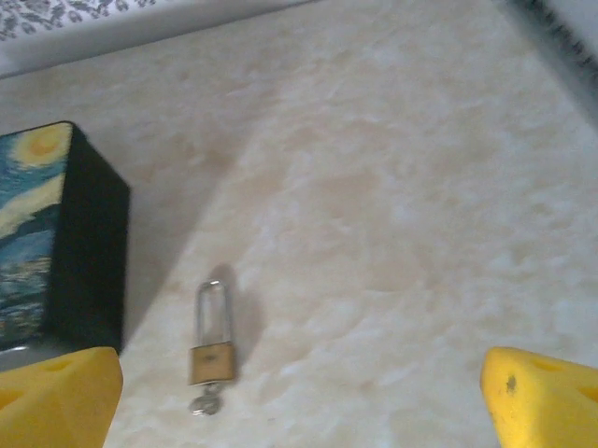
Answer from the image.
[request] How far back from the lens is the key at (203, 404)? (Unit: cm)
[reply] 25.2 cm.
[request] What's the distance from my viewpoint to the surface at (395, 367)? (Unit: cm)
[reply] 24.9 cm.
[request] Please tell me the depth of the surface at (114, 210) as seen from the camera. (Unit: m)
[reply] 0.313 m.
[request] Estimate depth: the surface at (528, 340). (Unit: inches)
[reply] 9.7 in.
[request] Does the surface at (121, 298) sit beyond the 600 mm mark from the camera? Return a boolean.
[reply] False
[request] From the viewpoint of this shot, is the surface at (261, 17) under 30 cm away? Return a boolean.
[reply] False
